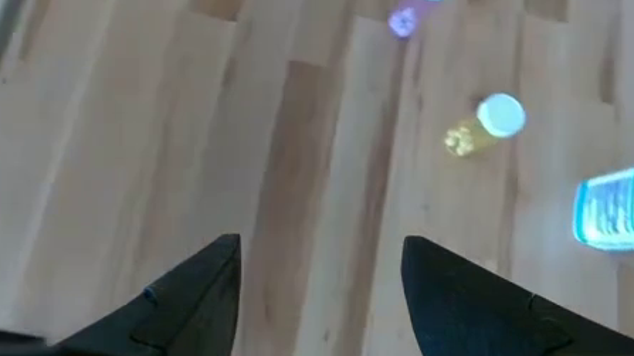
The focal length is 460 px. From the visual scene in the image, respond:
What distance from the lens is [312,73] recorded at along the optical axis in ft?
1.127

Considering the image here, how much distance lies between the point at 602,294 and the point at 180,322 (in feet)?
1.208

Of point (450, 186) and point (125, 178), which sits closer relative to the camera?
point (125, 178)

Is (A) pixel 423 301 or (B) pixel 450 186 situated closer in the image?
(A) pixel 423 301

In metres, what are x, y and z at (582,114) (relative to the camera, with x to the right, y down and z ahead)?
(0.210, -0.051, 0.377)

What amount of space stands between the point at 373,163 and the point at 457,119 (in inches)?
3.02

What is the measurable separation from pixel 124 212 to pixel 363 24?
226 millimetres

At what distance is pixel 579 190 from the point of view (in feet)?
1.166

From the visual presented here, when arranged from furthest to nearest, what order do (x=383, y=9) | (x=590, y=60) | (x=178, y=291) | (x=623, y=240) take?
(x=590, y=60) > (x=383, y=9) > (x=623, y=240) > (x=178, y=291)

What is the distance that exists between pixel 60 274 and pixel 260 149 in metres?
0.154

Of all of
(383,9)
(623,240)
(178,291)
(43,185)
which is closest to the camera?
(178,291)

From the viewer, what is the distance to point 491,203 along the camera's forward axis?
1.136ft

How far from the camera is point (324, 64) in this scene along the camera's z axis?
13.64 inches

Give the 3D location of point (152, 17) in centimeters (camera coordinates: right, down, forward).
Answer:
(-12.2, -11.8, 33.1)

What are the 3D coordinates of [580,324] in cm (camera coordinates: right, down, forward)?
(3.8, 2.1, 6.8)

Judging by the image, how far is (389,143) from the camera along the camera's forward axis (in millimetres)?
342

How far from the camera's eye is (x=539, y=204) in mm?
353

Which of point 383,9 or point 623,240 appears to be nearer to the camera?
point 623,240

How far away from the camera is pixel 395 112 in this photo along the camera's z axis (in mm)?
348

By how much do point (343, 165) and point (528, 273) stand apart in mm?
154

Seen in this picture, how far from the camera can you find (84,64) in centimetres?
31.4

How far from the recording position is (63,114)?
0.997 ft

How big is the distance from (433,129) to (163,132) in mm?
197
